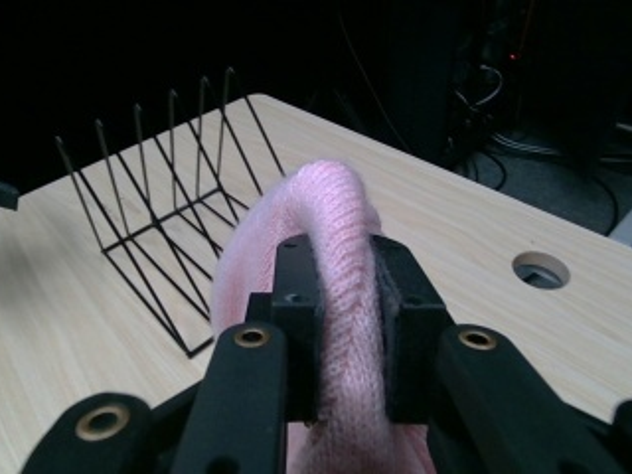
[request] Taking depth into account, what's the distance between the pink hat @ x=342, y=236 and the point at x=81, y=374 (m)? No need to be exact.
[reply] roughly 0.35m
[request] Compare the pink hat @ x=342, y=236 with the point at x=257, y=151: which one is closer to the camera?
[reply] the pink hat @ x=342, y=236
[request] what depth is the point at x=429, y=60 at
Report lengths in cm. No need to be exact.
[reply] roughly 141cm
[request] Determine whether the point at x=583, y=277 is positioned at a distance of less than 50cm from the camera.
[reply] yep
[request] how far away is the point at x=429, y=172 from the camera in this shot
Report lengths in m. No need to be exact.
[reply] roughly 0.54m
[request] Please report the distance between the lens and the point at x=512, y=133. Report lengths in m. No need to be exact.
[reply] roughly 1.88m
